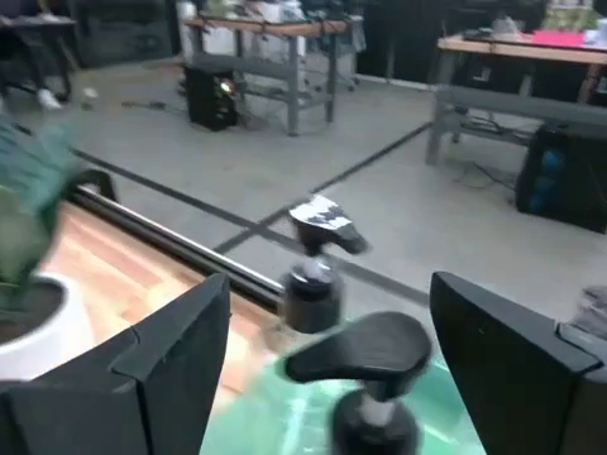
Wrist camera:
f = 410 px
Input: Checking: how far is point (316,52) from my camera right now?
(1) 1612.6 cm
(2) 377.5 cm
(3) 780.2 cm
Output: (2) 377.5 cm
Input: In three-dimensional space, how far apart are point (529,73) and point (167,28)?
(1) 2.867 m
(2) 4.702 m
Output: (2) 4.702 m
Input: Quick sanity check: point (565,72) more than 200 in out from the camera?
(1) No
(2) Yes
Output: (1) No
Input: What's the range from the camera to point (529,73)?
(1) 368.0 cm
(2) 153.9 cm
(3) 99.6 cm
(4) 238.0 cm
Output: (4) 238.0 cm
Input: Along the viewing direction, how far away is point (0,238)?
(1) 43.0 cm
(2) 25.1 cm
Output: (2) 25.1 cm
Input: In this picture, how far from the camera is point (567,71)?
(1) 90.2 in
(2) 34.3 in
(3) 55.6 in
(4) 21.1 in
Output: (1) 90.2 in
